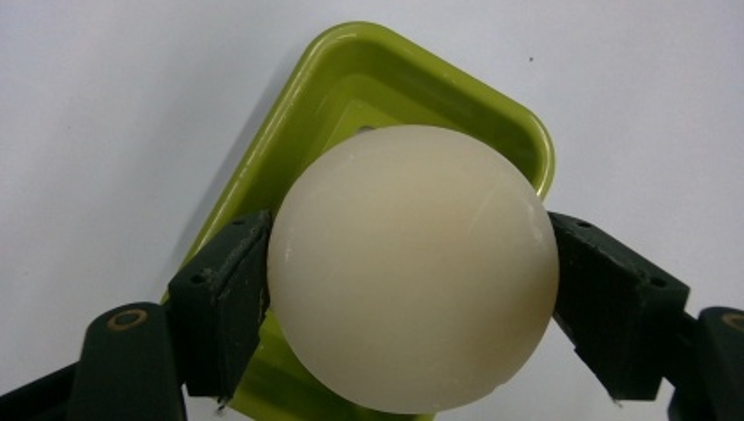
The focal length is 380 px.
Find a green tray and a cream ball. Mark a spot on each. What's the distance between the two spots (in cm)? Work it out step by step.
Green tray: at (371, 83), depth ≈ 14.3 cm
Cream ball: at (414, 253), depth ≈ 7.5 cm
Offset in the image plane ≈ 5.7 cm
Depth offset = 14.3 − 7.5 = 6.8 cm
Total distance = √(offset in the image plane² + depth offset²) = √(5.7² + 6.8²) = 8.9 cm
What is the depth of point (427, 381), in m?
0.079
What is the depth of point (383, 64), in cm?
13.2
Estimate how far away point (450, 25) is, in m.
0.163
